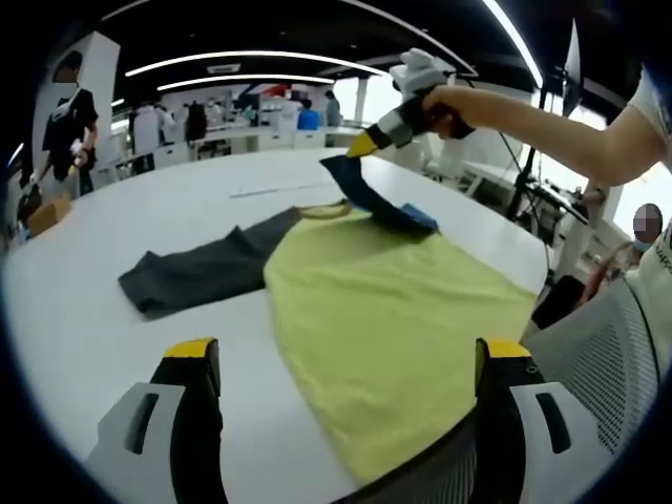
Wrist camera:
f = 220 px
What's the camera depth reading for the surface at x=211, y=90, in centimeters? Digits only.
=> 389.7
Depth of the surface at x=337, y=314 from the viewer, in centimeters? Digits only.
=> 23.6
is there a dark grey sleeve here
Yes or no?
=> yes
